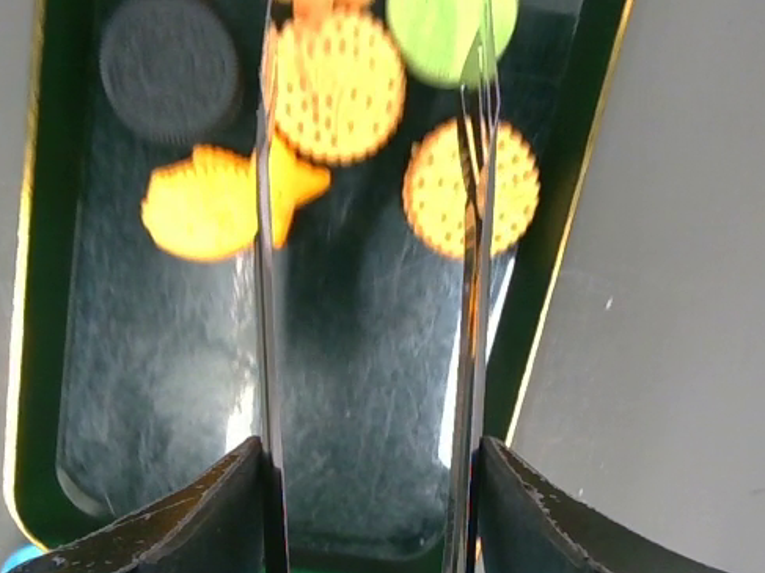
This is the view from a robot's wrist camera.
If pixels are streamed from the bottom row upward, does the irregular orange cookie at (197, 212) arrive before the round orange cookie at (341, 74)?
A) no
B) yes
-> B) yes
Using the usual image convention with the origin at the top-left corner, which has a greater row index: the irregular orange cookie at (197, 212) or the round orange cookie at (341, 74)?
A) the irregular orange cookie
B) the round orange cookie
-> A) the irregular orange cookie
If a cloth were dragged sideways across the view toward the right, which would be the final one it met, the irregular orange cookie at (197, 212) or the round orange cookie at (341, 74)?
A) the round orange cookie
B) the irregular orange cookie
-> A) the round orange cookie
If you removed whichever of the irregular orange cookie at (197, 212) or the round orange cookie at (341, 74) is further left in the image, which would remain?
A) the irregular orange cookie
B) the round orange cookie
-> B) the round orange cookie
